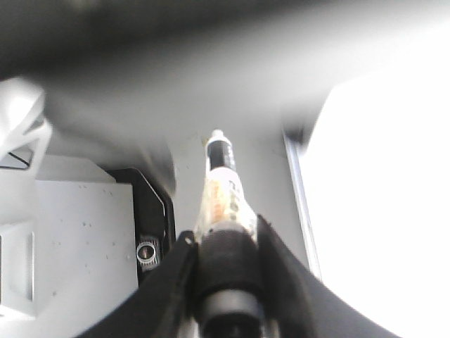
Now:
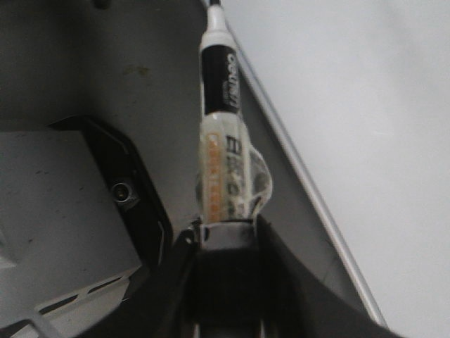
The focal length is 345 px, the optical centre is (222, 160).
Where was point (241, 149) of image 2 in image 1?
moved
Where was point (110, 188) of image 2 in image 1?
[138, 246]
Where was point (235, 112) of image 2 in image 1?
moved
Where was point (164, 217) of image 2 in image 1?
hidden
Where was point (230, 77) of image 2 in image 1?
moved
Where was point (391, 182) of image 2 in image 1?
out of view
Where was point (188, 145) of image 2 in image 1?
hidden
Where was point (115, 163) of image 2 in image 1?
[151, 221]
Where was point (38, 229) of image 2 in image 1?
[64, 282]
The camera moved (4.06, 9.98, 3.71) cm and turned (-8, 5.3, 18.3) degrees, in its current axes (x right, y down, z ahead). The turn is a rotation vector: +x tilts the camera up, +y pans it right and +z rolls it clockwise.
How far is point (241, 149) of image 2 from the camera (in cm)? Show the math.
Same point in image 1: it moved, so can't triangulate
Estimated depth ≈ 12.5 cm
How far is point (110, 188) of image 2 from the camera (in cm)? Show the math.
Same point in image 1: (138, 246)
Lens distortion: small
With the camera's turn undone = (138, 246) rotated by (8, -5.3, -18.3) degrees = (131, 225)
Shift in y = 225 - 188 = 37 px
Pixels from centre = 225 - 160 = 65 px
Depth = (focal length × move down - pixels from centre × move ahead) / shift = (345 × 9.98 - 65 × 3.71) / 37 = (3443.1 - 241.15) / 37 = 3201.95 / 37 = 86.5 cm
